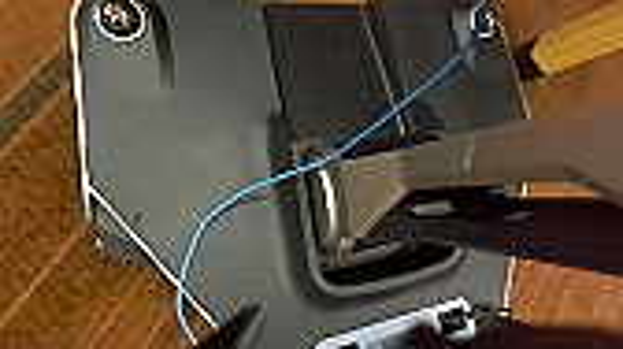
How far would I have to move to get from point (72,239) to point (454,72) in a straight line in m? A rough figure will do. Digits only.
0.73

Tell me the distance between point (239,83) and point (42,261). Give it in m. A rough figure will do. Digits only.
0.50

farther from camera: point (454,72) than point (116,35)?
Yes

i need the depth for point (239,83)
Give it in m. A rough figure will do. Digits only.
0.43

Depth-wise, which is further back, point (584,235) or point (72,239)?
point (72,239)

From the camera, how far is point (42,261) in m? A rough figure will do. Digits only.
0.60

